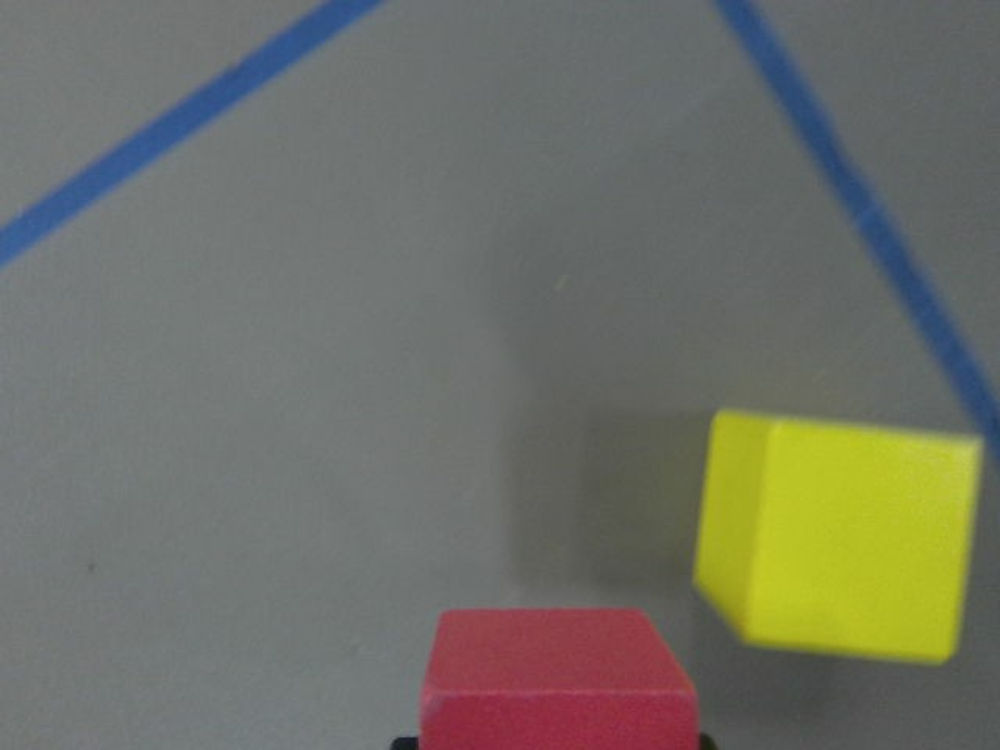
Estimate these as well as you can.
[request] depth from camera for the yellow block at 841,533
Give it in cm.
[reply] 16.9
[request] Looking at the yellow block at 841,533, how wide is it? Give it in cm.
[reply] 7.0
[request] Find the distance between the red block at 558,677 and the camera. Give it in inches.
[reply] 5.5
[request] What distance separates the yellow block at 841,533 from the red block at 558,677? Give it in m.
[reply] 0.077
